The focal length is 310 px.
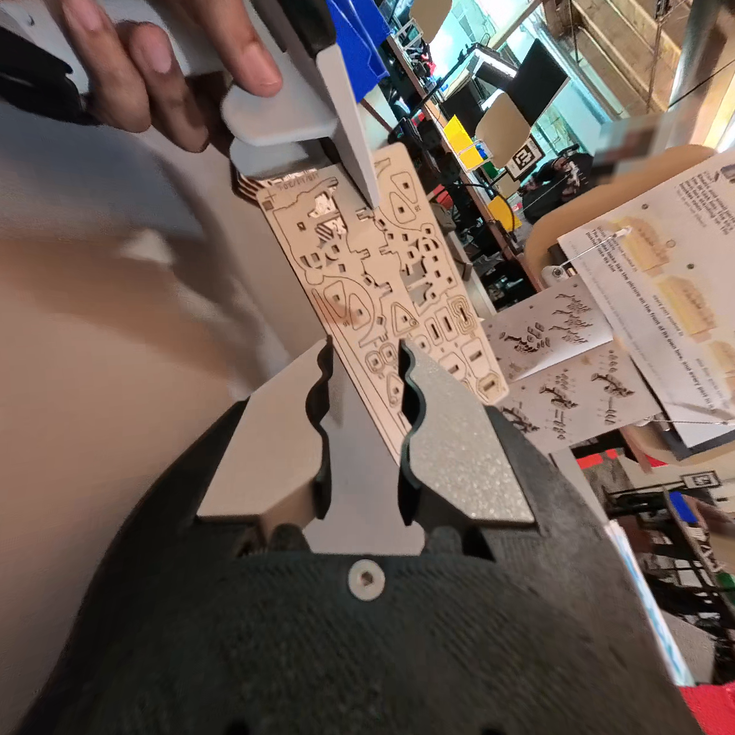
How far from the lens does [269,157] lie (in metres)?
0.16

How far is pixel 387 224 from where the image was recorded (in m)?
0.17

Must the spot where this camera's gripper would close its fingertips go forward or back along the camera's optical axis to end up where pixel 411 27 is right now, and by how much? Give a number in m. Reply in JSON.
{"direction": "forward", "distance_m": 1.972}

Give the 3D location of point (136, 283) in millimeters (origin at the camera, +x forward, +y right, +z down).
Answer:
(146, -109, -40)

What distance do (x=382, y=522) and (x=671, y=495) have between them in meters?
4.65

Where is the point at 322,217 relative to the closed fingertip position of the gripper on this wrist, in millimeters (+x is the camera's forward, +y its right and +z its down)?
(8, -23, -64)

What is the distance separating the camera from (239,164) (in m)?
0.16

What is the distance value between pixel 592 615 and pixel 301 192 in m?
0.18

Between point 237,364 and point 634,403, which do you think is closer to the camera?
point 237,364

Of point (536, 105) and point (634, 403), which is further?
point (536, 105)

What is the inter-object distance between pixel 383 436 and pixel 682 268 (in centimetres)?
42.3

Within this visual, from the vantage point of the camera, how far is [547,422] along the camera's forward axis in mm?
356

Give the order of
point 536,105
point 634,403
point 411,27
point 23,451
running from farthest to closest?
point 411,27 → point 536,105 → point 634,403 → point 23,451

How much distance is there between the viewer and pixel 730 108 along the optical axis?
336.4cm

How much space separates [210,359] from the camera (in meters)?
0.16

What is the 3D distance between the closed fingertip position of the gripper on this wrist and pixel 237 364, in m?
0.07

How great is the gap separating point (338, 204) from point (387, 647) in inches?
6.88

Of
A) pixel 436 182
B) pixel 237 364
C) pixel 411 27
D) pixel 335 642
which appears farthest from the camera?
pixel 411 27

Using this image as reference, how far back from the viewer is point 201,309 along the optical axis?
0.16 meters

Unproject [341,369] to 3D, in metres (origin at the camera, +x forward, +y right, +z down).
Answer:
(0.227, -0.019, 0.001)

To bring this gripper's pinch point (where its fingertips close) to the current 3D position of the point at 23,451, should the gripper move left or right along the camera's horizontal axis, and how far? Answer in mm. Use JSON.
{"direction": "left", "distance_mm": 108}

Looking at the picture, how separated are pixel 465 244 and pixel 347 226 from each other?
2.37 meters

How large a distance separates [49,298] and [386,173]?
0.532ft

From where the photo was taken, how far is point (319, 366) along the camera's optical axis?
0.365 feet

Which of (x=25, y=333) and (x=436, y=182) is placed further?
(x=436, y=182)

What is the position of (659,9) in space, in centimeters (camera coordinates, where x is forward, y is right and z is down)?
(367.3, 348.2, -426.6)

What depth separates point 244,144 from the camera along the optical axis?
159 millimetres
